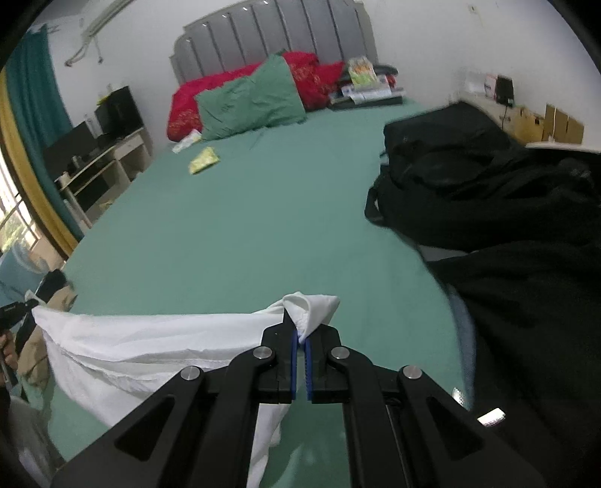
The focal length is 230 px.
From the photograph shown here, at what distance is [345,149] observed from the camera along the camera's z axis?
0.561 m

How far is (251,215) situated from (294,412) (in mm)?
346

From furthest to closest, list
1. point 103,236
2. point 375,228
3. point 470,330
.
point 103,236 > point 375,228 > point 470,330

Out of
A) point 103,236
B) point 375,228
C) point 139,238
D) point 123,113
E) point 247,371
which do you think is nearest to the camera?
point 247,371

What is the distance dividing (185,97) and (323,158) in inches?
47.49

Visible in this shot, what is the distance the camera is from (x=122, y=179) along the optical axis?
1.462 m

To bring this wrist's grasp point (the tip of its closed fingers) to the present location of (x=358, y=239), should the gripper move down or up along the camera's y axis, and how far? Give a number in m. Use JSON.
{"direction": "up", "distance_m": 0.050}

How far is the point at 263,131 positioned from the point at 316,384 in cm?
98.3

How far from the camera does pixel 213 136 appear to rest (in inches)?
40.11

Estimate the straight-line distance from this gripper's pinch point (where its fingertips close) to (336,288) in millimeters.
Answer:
158

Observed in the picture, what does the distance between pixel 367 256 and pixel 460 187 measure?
154 mm

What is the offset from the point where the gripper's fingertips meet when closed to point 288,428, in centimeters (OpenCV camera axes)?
(-1.1, 13.7, 4.5)

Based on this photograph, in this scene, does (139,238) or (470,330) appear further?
(139,238)

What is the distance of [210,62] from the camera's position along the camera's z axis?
1.196 metres

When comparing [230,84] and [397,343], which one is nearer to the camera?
[397,343]

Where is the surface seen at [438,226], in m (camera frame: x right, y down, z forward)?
(0.168, -0.026, 0.243)

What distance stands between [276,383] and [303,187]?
1.419ft

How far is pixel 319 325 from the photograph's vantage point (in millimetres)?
102

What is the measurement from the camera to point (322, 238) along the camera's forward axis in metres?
0.349

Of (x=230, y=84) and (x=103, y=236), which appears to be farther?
(x=230, y=84)

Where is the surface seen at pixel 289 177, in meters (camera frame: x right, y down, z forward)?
(-0.021, -0.160, 0.510)

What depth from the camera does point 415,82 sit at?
1281 millimetres

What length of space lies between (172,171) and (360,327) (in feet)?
3.043

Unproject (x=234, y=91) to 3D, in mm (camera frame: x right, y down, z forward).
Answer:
(-316, -773, 916)

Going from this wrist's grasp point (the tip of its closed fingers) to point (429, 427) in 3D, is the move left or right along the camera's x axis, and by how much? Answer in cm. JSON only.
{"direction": "right", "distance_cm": 3.3}

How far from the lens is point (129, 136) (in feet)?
4.403

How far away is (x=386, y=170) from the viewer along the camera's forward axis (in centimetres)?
38.3
